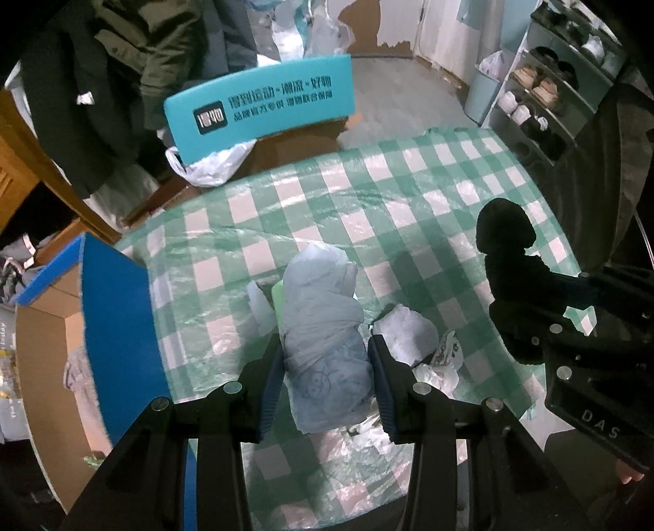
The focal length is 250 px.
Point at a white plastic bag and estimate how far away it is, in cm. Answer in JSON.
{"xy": [209, 163], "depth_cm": 37.8}
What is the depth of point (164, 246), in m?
0.25
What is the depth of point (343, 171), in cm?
29.7
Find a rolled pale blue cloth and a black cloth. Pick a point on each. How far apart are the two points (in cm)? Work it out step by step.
Rolled pale blue cloth: at (323, 327), depth: about 10.4 cm
Black cloth: at (505, 241), depth: about 10.8 cm
Difference across the image: about 10.4 cm
Depth difference = 10.8 - 10.4 = 0.4 cm
Straight-line distance = sqrt(difference across the image^2 + depth difference^2) = sqrt(10.4^2 + 0.4^2) = 10.4 cm
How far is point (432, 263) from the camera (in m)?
0.28
